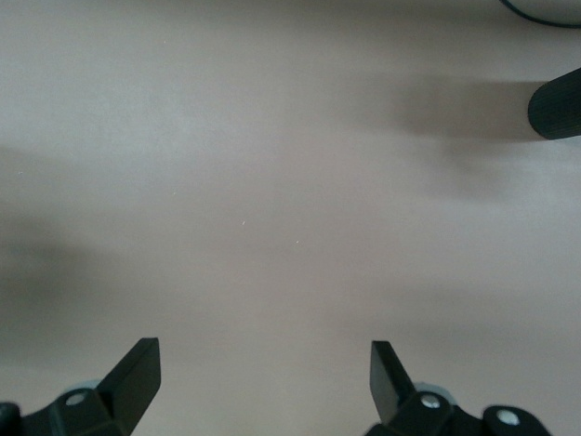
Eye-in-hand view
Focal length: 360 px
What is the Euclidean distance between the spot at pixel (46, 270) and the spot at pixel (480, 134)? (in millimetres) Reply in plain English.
The Euclidean distance from the spot at pixel (46, 270) to the spot at pixel (480, 134) measures 797 millimetres.
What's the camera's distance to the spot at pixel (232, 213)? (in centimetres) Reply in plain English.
The spot at pixel (232, 213) has a depth from the camera of 62.5 centimetres.
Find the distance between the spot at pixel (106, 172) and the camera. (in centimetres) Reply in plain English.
In camera coordinates, the spot at pixel (106, 172) has a depth of 62.9 centimetres.
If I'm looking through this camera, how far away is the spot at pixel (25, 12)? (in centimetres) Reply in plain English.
The spot at pixel (25, 12) appears at a camera distance of 61.0 centimetres.
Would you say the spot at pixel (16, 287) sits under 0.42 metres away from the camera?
no
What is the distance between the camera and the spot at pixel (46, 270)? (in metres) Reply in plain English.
The distance from the camera to the spot at pixel (46, 270) is 0.650 metres.
